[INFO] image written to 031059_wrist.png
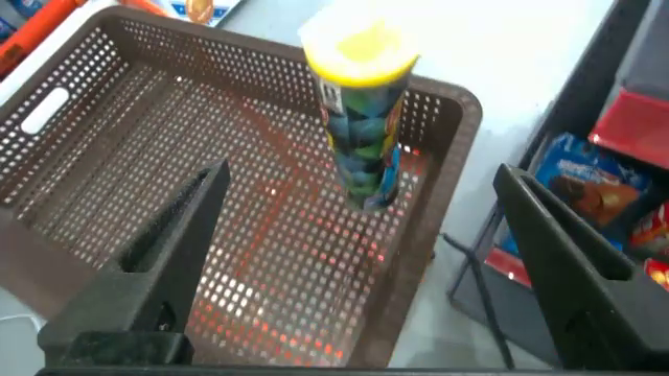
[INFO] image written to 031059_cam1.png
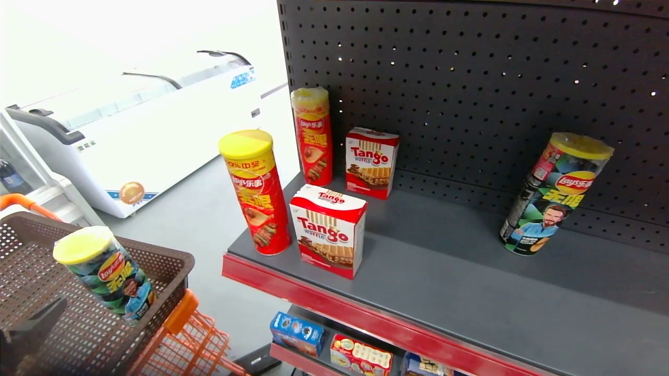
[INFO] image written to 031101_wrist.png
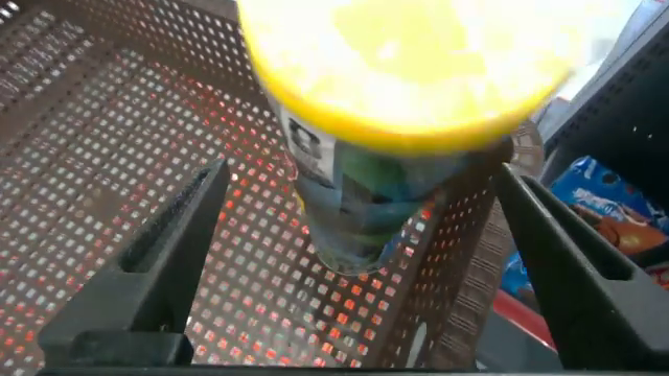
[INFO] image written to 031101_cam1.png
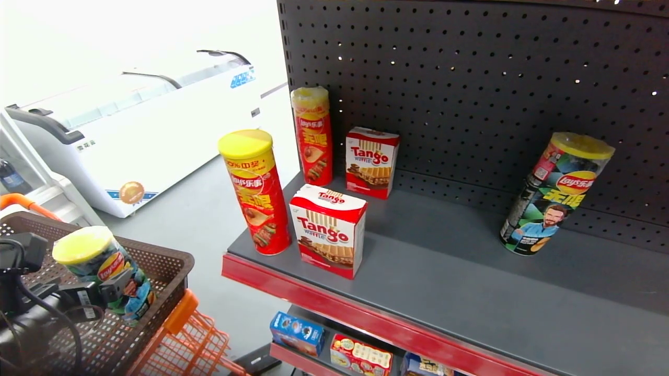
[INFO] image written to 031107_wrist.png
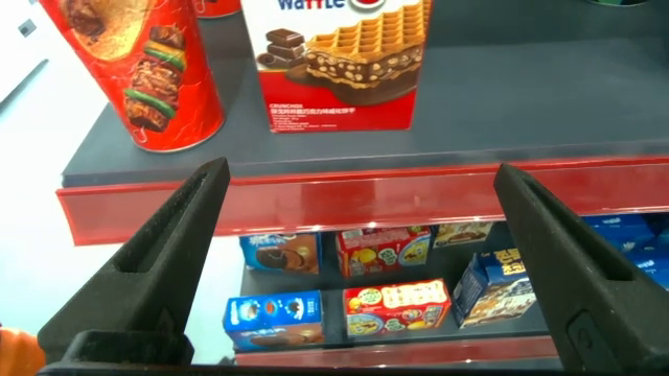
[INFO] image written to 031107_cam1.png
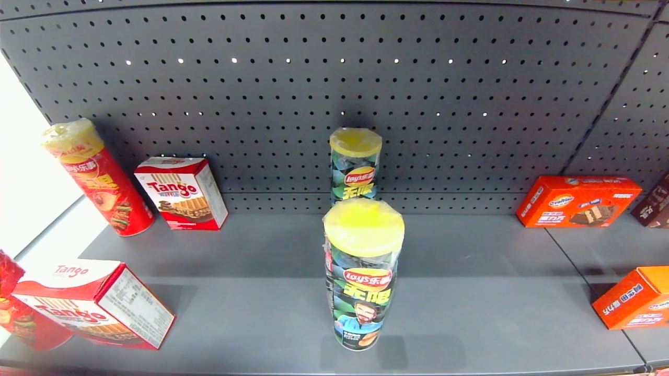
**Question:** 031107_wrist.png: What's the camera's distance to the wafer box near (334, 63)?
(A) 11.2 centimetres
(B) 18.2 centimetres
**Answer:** (B) 18.2 centimetres

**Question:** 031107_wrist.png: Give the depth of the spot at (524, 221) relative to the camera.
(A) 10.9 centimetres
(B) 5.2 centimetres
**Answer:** (A) 10.9 centimetres

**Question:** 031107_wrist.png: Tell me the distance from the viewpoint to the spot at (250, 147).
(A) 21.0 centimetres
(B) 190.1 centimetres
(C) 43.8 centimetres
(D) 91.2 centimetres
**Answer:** (A) 21.0 centimetres

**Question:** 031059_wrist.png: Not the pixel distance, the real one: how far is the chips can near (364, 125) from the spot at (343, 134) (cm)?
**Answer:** 2.1 centimetres.

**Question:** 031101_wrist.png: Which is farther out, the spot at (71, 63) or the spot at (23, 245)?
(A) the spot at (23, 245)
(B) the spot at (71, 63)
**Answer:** (B) the spot at (71, 63)

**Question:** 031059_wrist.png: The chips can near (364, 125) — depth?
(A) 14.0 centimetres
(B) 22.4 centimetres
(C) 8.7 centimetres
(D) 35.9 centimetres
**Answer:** (B) 22.4 centimetres

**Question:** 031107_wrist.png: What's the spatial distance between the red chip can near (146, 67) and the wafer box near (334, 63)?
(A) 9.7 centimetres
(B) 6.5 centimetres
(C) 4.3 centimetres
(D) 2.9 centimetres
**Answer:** (A) 9.7 centimetres

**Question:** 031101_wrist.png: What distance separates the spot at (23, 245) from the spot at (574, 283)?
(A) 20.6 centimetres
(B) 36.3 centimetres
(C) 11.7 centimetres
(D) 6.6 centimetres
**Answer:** (B) 36.3 centimetres

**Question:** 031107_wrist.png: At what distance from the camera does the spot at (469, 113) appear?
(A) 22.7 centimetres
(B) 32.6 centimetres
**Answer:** (A) 22.7 centimetres

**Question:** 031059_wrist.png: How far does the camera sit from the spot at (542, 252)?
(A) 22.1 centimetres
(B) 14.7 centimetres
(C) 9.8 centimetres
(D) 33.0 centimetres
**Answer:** (C) 9.8 centimetres

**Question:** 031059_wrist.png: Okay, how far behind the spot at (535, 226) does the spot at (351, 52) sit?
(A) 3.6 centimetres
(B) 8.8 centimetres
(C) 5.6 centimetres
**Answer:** (B) 8.8 centimetres

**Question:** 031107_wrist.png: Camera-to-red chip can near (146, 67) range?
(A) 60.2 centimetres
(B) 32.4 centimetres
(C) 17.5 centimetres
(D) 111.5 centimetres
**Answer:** (C) 17.5 centimetres

